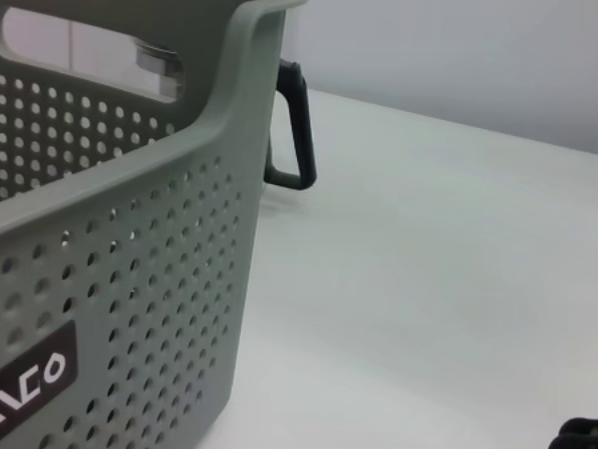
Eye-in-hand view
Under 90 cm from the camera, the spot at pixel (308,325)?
Yep.

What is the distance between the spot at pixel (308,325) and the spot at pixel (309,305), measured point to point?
2.3 cm.

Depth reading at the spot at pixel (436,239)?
60.0 cm.

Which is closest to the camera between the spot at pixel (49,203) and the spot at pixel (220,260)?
The spot at pixel (49,203).

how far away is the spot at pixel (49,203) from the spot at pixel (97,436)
9.6 cm.

